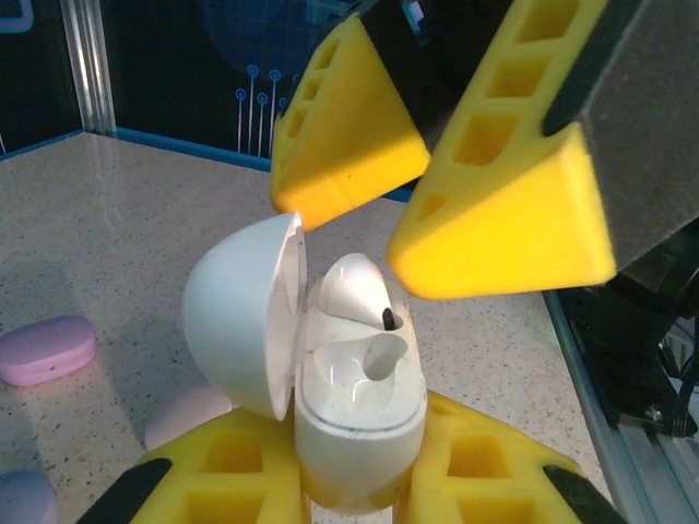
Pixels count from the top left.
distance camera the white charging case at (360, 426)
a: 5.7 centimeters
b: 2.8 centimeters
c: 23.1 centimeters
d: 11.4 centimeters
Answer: a
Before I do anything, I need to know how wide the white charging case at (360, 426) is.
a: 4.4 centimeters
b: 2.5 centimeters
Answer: a
